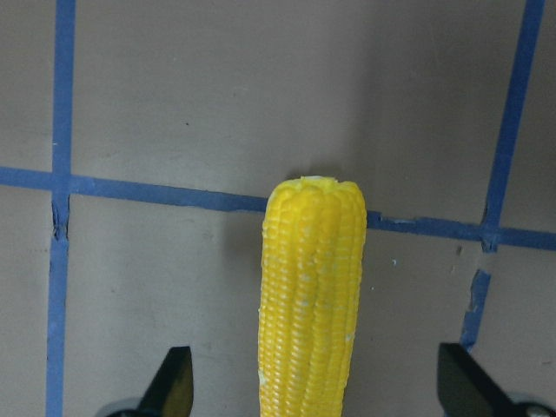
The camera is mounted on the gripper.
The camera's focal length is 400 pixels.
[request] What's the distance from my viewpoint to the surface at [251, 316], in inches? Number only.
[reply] 9.2
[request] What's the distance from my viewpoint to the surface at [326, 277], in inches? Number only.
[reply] 7.0
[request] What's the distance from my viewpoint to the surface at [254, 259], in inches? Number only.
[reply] 8.9
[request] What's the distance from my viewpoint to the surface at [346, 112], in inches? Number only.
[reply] 8.4
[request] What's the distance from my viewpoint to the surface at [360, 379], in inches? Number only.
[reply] 9.5
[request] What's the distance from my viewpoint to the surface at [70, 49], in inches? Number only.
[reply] 8.1
